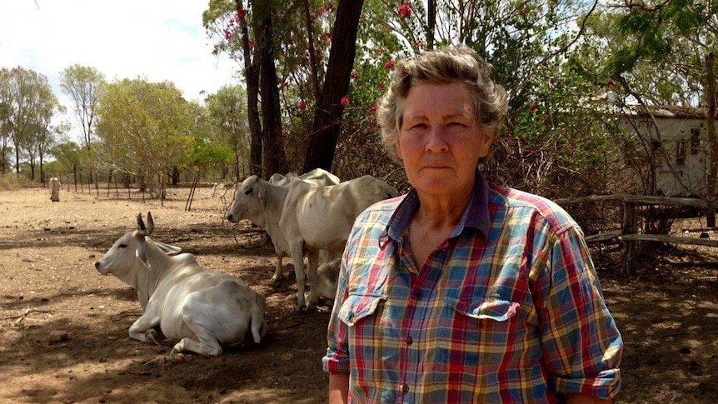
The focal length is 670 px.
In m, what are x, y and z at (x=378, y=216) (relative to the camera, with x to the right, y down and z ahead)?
(0.06, 0.05, 2.01)

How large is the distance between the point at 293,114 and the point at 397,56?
2.96 m

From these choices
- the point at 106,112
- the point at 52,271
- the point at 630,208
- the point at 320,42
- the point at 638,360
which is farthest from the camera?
the point at 106,112

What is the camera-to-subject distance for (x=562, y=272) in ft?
5.20

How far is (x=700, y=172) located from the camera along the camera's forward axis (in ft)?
69.5

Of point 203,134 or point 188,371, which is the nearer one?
point 188,371

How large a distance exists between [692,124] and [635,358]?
1847 centimetres

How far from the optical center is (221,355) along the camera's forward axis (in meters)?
6.18

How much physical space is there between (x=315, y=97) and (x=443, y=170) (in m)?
9.84

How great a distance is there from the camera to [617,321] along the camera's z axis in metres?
6.62

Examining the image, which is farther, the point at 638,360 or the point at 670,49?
the point at 670,49

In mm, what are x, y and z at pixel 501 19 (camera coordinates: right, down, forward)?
(1850, -2363, 8633)

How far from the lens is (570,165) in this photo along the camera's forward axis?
8.55 metres

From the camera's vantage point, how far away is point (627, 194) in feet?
27.9

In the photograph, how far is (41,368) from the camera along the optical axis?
594 centimetres

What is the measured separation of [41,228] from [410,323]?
1637 centimetres

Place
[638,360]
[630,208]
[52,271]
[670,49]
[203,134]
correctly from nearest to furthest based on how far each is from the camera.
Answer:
[638,360] → [670,49] → [630,208] → [52,271] → [203,134]

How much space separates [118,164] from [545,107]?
37.6 meters

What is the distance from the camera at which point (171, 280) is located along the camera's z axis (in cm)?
711

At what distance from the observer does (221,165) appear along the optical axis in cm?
4831

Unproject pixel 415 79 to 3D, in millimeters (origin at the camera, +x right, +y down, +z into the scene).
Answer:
(154, -336, 1828)

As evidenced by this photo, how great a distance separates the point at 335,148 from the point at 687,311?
515 cm

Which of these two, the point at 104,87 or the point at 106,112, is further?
the point at 104,87
